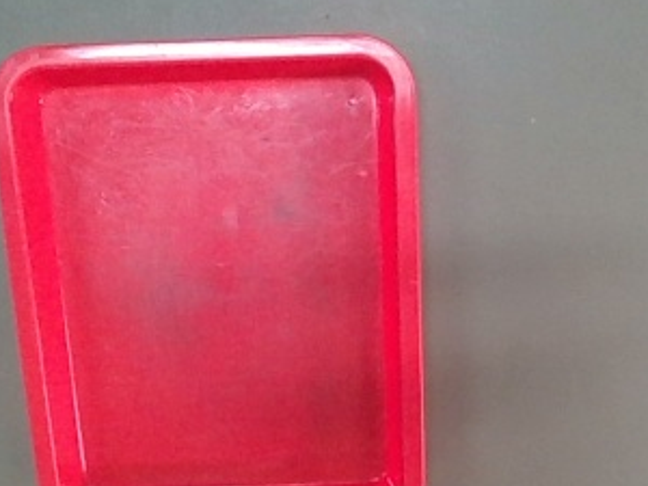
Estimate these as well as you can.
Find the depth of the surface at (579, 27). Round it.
55 cm
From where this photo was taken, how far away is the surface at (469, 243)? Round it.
57 cm
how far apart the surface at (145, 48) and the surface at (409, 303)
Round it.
23 cm
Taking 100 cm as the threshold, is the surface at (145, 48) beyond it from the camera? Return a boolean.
False
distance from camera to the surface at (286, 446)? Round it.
59 cm
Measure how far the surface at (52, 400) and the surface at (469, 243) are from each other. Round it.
30 cm
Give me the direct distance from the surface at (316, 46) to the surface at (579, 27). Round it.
17 cm
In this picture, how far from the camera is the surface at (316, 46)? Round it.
53 cm
